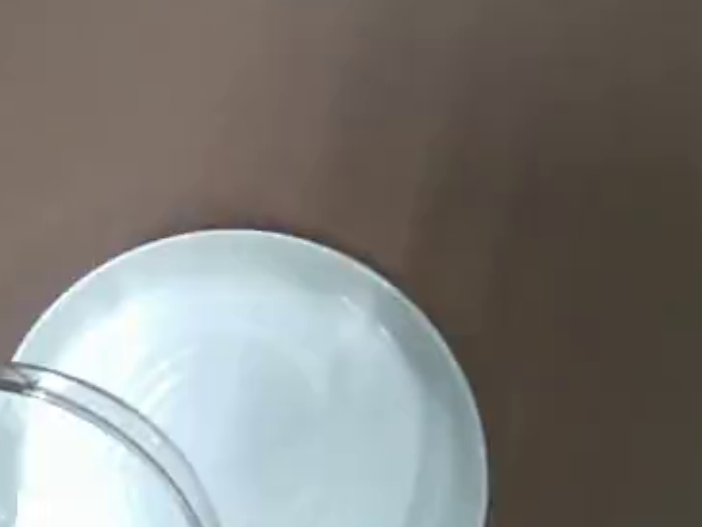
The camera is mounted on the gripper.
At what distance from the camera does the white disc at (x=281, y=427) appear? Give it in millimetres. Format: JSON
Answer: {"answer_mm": 281}
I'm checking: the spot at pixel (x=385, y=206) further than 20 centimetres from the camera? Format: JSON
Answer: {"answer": true}
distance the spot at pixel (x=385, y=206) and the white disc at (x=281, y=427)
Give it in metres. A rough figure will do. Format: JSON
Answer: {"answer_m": 0.09}
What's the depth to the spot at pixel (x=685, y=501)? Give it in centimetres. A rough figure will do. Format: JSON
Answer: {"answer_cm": 29}
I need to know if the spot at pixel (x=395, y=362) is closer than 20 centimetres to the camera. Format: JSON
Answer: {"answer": false}
